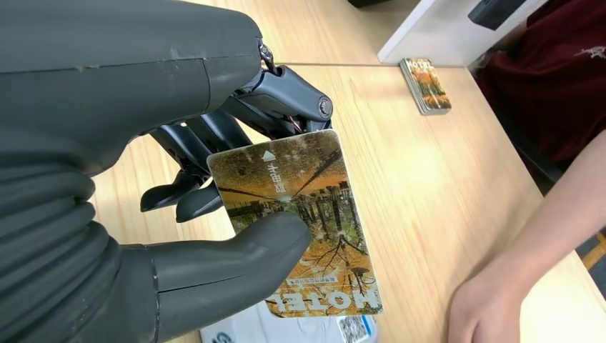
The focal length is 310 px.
Query: If I'm looking through this camera, how far away is point (130,239) (cm)? No need to be exact. Number only.
Result: 22
Query: what is distance of point (122,233) to the camera
I need it in cm. No need to be exact. Number only.
Result: 22
Query: distance camera point (121,235)
I need it in cm. No need to be exact. Number only.
Result: 22
